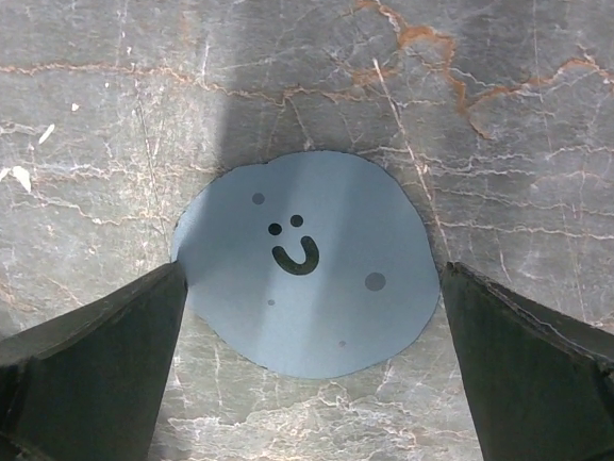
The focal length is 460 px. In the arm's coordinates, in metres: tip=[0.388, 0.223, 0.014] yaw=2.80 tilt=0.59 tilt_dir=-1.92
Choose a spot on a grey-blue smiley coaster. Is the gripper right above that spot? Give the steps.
Grey-blue smiley coaster: pixel (301, 250)
Where the gripper would land: (312, 266)
Offset right in the image ≈ -0.003 m
Offset up in the image ≈ 0.005 m
Image right, in the arm's axes = (cos(yaw), sin(yaw)) = (cos(2.80), sin(2.80)) = (-0.942, 0.335)
Image up, in the arm's axes = (-sin(yaw), cos(yaw)) = (-0.335, -0.942)
Move = offset right * image right + offset up * image up = -0.003 * (-0.942, 0.335) + 0.005 * (-0.335, -0.942) = (0.001, -0.006) m
New position = tip + move = (0.388, 0.223) + (0.001, -0.006) = (0.389, 0.217) m
Length of the move = sqrt(0.001^2 + (-0.006)^2) = 0.006 m
Lined up (within 0.02 m)? 0.006 < 0.02, so yes
